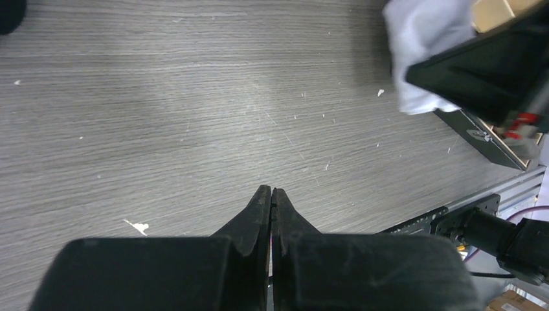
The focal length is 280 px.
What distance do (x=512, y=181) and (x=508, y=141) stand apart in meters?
0.243

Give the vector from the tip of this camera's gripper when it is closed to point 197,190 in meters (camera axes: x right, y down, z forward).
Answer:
(-0.064, 0.011, 0.093)

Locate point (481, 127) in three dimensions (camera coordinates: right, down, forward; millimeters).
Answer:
(267, -38, 357)

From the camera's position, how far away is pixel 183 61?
210mm

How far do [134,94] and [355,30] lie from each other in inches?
8.42

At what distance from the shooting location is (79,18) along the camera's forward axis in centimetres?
17.5

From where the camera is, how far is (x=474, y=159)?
0.463 metres

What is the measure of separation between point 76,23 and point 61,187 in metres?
0.110

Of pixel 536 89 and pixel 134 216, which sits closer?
pixel 536 89

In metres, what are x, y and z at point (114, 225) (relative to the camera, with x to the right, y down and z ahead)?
(-0.125, 0.053, 0.217)

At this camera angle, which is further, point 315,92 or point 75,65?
point 315,92

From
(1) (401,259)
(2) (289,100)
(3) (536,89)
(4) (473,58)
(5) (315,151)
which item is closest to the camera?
(1) (401,259)

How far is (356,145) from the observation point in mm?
321

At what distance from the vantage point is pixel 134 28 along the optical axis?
190 mm

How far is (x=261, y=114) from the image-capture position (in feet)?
0.831

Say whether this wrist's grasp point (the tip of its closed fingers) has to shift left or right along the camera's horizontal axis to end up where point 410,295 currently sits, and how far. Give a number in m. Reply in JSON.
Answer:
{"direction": "right", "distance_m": 0.017}

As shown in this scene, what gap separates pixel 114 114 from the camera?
198mm

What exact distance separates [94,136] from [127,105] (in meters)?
0.031

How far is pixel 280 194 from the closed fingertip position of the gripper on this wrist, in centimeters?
2.2

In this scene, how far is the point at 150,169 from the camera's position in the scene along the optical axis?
0.719 ft

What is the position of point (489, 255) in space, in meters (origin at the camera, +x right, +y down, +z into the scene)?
(0.464, 0.212, 0.596)

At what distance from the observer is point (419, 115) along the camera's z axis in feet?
1.191

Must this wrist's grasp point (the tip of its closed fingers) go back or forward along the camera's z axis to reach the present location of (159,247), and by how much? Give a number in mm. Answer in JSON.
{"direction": "back", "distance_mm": 116}

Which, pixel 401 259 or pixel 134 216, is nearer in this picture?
pixel 401 259

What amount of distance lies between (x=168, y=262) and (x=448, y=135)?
46.5cm

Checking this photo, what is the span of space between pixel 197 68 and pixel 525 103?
0.729 ft

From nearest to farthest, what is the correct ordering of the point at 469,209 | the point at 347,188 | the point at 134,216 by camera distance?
the point at 134,216, the point at 347,188, the point at 469,209
